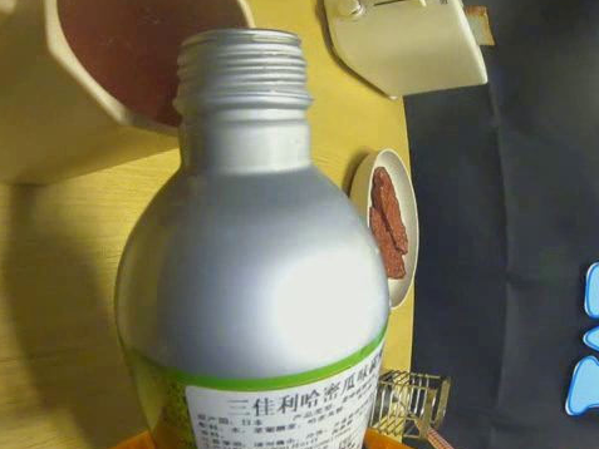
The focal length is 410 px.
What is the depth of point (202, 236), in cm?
7.3
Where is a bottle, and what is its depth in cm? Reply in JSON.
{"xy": [254, 307], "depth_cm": 7.1}
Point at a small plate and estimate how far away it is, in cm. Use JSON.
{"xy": [399, 184], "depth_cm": 52.4}
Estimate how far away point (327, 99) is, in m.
0.398
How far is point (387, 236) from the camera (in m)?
0.486
